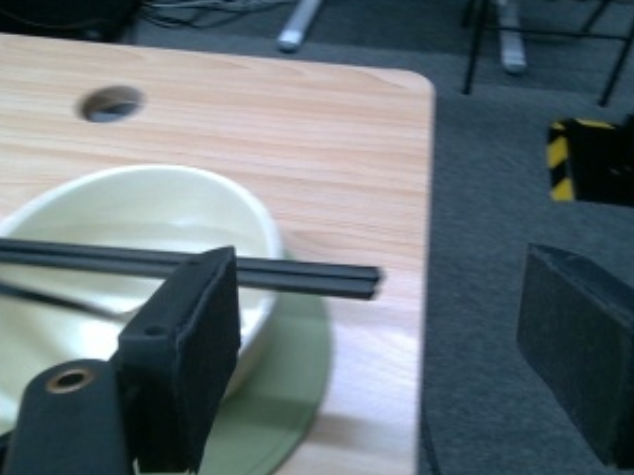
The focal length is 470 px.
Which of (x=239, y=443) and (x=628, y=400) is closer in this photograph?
(x=628, y=400)

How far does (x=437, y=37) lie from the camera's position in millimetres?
1667

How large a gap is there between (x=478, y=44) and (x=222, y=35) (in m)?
0.893

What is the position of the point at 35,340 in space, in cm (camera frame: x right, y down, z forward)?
(-12.2, 4.5, 20.7)

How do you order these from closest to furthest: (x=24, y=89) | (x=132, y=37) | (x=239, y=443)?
(x=239, y=443) < (x=24, y=89) < (x=132, y=37)

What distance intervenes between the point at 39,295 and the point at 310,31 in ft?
5.575

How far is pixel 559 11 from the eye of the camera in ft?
5.812

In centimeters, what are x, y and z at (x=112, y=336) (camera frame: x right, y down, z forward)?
(-9.7, 4.7, 22.7)

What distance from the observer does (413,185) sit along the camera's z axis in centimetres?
31.1

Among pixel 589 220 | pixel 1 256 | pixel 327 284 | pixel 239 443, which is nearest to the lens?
pixel 327 284

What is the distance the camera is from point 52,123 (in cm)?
36.1

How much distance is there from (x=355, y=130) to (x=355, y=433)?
21.9 cm

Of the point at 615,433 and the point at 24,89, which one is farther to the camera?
the point at 24,89

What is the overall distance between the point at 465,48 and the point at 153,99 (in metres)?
1.513

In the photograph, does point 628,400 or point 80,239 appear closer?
point 628,400

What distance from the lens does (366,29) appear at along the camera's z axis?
1.708m

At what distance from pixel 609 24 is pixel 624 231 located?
3.426ft

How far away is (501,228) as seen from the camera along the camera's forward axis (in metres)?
1.114

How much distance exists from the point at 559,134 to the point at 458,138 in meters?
0.293

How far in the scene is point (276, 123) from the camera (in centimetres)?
35.5

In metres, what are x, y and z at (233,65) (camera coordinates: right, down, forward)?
(-0.072, -0.148, 0.408)

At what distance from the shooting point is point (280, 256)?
189 millimetres

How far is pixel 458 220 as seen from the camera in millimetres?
1134
